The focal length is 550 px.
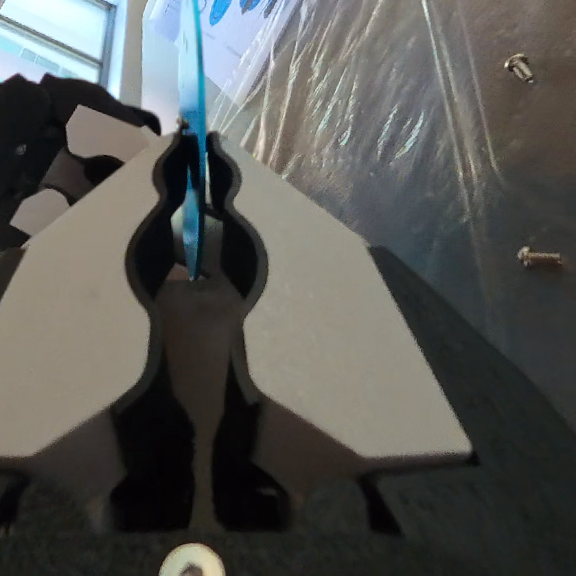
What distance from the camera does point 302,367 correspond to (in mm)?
78

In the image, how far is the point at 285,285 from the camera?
3.52 inches

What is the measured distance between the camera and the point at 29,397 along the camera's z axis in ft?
0.227

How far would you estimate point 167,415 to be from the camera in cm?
23.8

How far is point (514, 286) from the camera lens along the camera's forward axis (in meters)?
0.131

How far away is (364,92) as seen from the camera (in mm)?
196
